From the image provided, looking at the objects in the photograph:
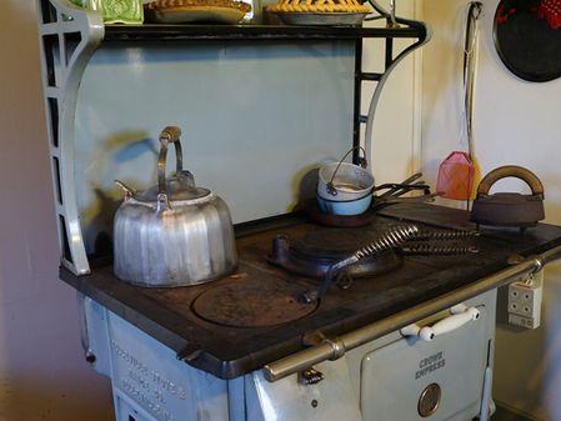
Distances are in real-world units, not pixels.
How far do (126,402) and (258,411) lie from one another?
0.36 meters

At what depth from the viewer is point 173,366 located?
1.03 meters

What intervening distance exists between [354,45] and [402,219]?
0.45 meters

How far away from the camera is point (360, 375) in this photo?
1105 mm

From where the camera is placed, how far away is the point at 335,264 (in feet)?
3.67

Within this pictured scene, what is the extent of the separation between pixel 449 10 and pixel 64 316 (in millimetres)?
1308

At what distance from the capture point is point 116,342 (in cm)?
118

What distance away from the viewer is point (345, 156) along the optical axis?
65.1 inches

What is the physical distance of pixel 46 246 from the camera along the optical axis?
4.77ft

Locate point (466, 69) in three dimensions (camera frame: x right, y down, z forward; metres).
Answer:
(0.52, -0.39, 1.82)

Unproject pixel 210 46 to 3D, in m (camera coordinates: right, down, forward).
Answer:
(-0.15, -0.34, 1.38)

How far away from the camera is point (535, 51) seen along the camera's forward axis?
5.44ft

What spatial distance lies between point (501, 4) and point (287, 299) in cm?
108

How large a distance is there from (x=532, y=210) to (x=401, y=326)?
51 centimetres

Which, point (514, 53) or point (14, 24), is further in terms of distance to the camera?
point (514, 53)

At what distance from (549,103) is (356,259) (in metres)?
0.87

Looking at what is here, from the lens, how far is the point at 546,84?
166 centimetres

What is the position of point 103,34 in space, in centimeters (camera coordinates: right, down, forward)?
(-27, -27, 101)

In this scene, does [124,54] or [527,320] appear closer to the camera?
[124,54]

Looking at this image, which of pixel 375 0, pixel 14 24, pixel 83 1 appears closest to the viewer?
pixel 83 1

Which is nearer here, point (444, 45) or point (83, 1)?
point (83, 1)

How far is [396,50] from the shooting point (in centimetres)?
193

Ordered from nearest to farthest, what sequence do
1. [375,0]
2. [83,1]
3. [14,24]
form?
[83,1] < [14,24] < [375,0]
